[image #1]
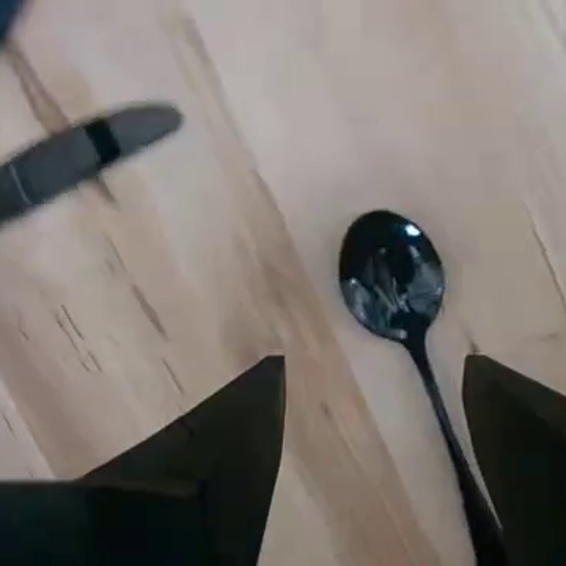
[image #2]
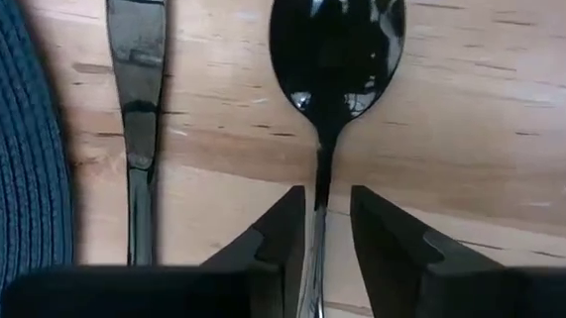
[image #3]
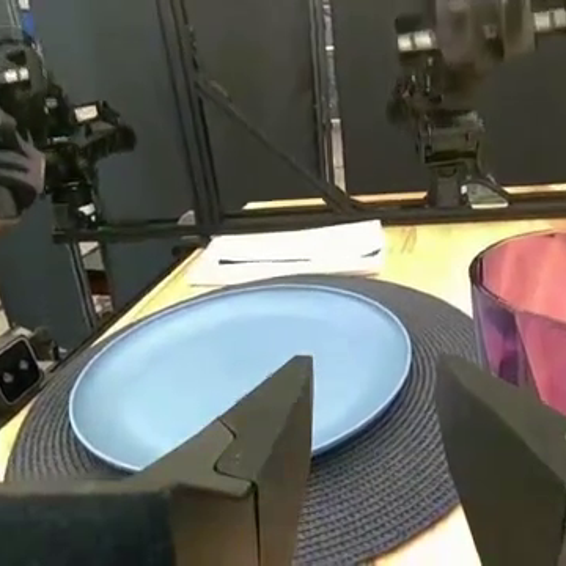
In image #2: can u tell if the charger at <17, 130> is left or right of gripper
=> left
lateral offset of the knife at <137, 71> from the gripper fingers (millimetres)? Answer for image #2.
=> 66 mm left
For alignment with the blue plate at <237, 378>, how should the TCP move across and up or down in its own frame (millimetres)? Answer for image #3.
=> 81 mm left / 157 mm down
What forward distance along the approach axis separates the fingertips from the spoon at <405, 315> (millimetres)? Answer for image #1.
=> 81 mm
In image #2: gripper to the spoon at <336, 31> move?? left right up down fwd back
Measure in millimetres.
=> 2 mm right / 53 mm up / 8 mm forward
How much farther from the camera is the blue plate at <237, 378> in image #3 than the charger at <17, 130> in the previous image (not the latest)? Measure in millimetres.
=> 291 mm
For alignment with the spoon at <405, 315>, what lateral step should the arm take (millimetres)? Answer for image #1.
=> 19 mm right
